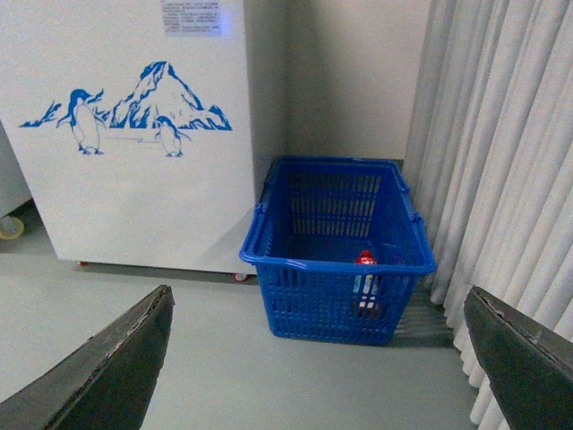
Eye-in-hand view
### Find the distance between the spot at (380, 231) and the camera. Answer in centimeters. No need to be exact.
It's roughly 91 cm from the lens.

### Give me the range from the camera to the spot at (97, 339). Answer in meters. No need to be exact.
Estimated at 0.08 m.

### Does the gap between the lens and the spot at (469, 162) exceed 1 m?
no

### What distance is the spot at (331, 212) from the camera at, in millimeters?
It's 1008 mm away.

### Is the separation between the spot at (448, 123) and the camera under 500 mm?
no

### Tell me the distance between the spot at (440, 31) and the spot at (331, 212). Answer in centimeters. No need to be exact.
Around 50 cm, point to point.

